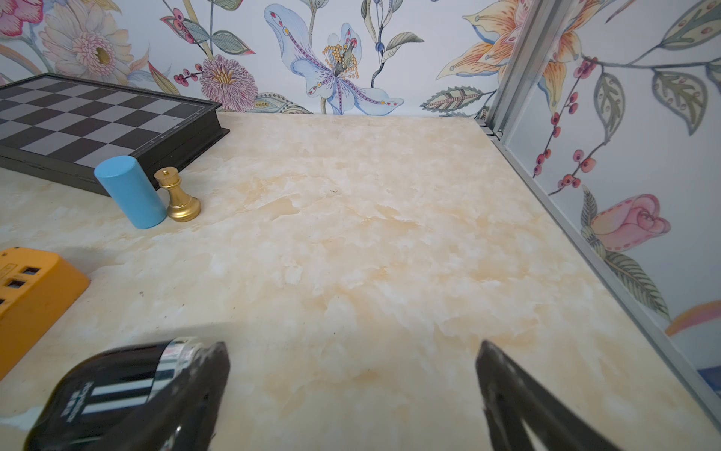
Prompt: Compute the depth of the point at column 278, row 351 in camera coordinates. Give it in mm. Roughly is fine. Leave out the unit.
Response: 171

Prompt: Depth to the point at column 76, row 141, please. Give it in mm. Roughly is fine. Leave out the unit.
Response: 271

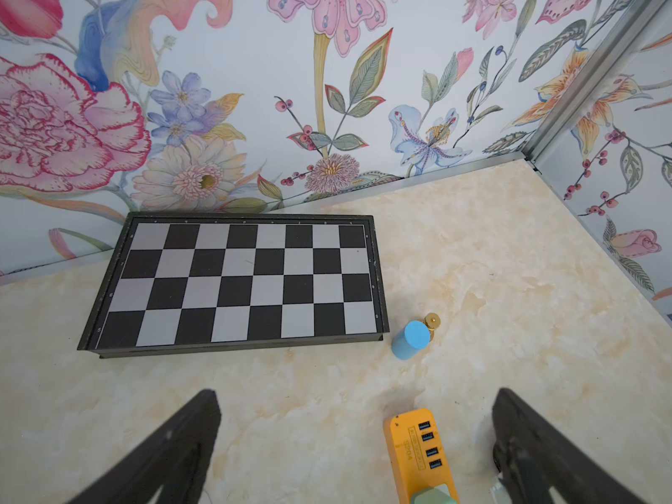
Prompt: Compute the depth of the point at column 552, row 50 in camera coordinates. Give it in mm. Roughly is fine. Leave out the unit.
Response: 393

Prompt: Depth to the point at column 575, row 223, please. Give it in mm. Roughly is fine. Leave out the unit.
Response: 482

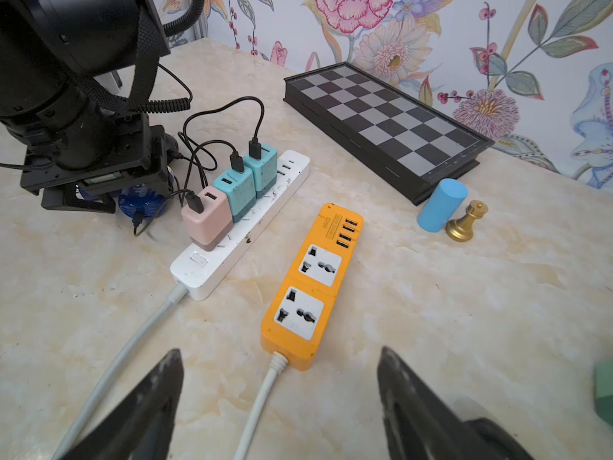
Prompt: Compute the depth of the point at column 139, row 201 in camera coordinates. Give it in mm. Roughly is fine. Leave out the unit.
Response: 272

Prompt: Depth to the point at column 586, row 390, please. Give it in mm. Roughly is fine. Leave out the unit.
Response: 250

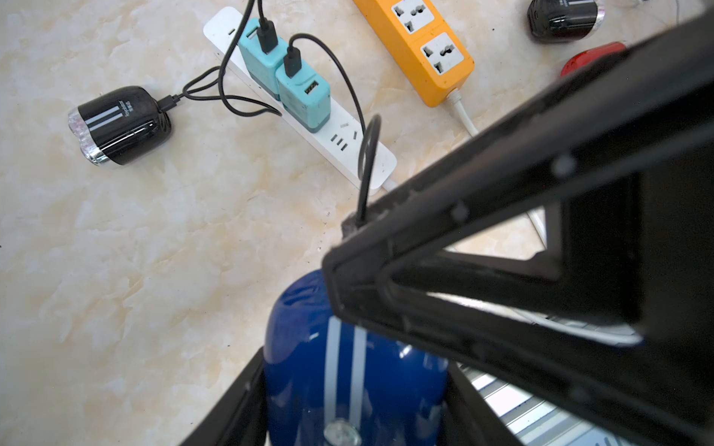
Prompt: Compute the depth of the point at column 340, row 77 in camera coordinates. Give it in mm. Roughly is fine. Leave out the unit.
Response: 268

Prompt: Depth to the point at column 141, row 286, please. Give it in mm. Roughly is fine. Leave out the unit.
Response: 229

